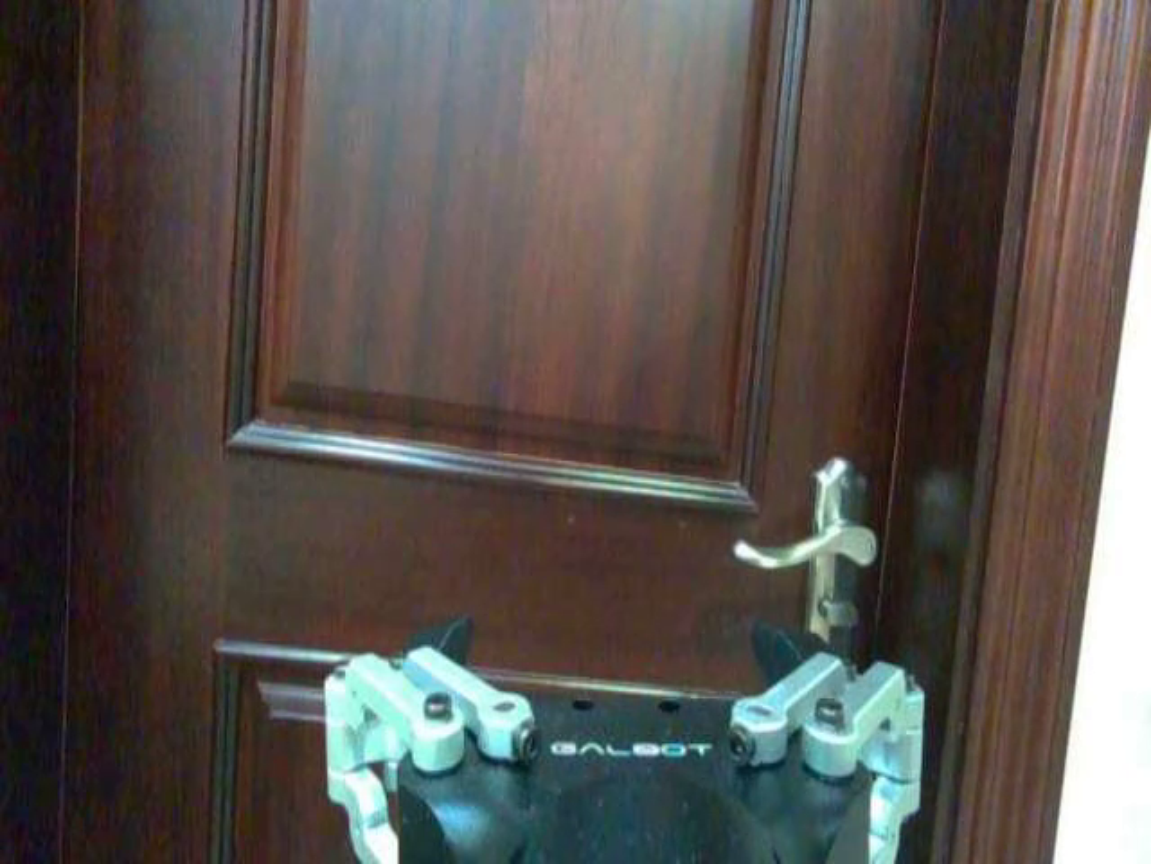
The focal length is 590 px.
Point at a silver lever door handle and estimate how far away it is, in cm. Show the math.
Location: (853, 540)
Edge pixels: (734, 547), (876, 543)
Span in pixels = √((876 - 734)² + (547 - 543)²) = 142 px
Actual span ≈ 12.3 cm
Distance from the camera = focal length × actual span / span in pixels = 590 × 12.3 / 142 = 51.1 cm
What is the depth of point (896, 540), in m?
0.53
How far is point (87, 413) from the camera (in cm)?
51.0
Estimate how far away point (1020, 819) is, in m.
0.43
